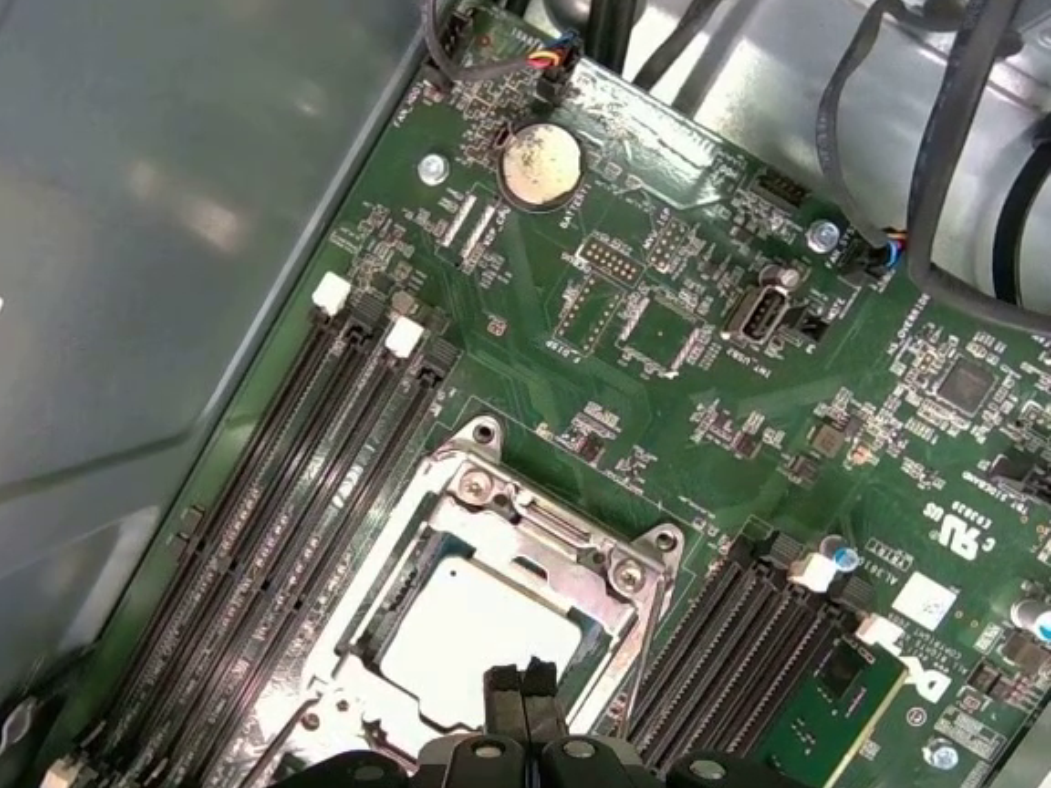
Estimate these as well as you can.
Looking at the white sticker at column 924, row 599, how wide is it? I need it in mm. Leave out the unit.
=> 13
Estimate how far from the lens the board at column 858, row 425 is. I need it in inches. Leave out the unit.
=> 7.3
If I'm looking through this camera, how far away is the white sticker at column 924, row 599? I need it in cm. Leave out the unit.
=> 18.8
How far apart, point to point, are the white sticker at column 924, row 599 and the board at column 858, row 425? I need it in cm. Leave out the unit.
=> 5.0
